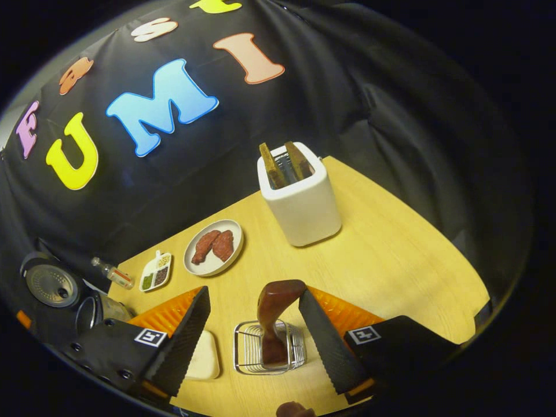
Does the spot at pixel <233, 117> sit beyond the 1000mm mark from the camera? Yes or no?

no

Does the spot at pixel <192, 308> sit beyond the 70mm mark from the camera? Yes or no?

yes

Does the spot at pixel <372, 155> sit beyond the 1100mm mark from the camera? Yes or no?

no

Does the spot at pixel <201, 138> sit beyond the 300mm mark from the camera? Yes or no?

yes

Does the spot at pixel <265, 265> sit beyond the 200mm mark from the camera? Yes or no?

yes

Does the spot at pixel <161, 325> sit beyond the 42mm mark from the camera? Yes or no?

yes

